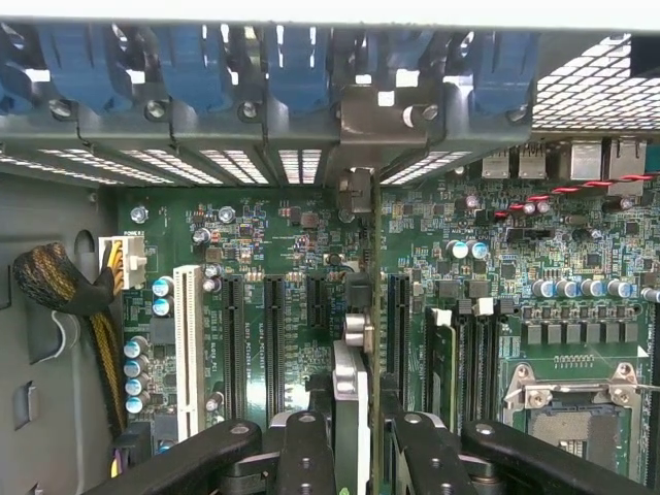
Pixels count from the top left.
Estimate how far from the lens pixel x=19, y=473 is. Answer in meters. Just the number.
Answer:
0.139
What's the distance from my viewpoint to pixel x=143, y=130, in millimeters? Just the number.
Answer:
91
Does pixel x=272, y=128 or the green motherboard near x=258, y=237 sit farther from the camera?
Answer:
green motherboard near x=258, y=237
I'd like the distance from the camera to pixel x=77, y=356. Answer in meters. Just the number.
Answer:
0.173
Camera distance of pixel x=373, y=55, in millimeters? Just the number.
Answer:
87
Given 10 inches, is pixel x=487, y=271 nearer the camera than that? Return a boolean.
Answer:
true
